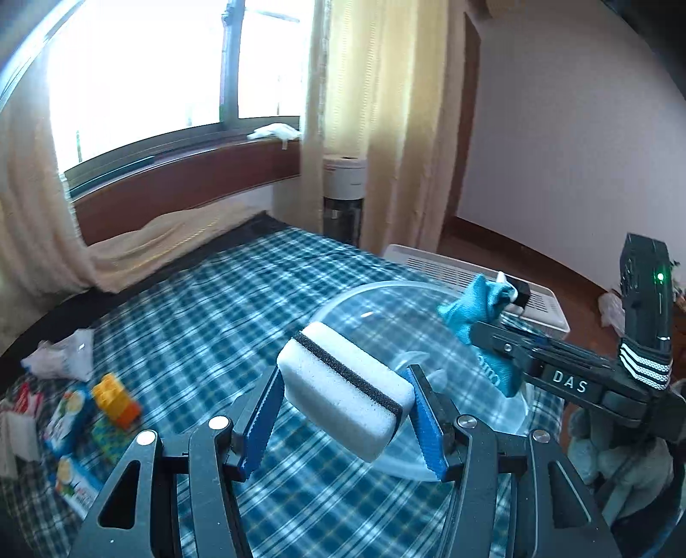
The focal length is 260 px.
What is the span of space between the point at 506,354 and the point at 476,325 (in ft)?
0.12

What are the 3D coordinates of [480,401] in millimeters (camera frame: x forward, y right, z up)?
(221, 133, -98)

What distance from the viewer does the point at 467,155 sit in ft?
6.59

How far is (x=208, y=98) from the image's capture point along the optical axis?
460 mm

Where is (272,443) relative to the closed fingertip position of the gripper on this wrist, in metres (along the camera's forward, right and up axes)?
(0.056, -0.058, -0.080)

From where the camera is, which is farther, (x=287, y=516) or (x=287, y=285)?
(x=287, y=285)

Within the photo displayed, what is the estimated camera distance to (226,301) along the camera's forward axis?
12.60 inches

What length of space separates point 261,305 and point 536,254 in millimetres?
2680

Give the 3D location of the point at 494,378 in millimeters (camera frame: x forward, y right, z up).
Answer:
(173, 115, -59)

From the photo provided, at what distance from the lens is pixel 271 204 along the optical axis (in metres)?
0.64

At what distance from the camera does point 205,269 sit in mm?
373

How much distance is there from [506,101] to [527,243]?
1.38 m

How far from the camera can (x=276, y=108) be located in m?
0.60

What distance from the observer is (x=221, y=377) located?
0.751ft

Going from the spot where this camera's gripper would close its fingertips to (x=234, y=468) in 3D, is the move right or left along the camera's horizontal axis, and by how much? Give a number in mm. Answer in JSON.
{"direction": "left", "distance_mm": 31}

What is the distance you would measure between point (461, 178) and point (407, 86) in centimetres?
180.8

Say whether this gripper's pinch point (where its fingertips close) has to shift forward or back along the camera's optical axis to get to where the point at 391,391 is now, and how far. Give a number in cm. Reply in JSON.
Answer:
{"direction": "back", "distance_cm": 3.6}

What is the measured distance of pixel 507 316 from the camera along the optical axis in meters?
0.33

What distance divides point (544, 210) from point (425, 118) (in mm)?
1820

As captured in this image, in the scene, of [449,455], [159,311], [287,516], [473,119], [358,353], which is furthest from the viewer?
[473,119]

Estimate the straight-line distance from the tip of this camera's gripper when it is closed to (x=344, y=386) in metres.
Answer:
0.03

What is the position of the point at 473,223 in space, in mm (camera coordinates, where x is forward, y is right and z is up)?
(2359, 1297, 788)

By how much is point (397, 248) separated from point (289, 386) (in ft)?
2.22

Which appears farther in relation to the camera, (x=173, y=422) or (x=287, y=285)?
(x=287, y=285)

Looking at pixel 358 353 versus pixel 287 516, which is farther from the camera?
pixel 287 516

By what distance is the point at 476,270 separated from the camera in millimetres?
677

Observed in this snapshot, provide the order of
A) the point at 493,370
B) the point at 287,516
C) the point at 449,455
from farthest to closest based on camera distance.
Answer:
the point at 493,370, the point at 287,516, the point at 449,455
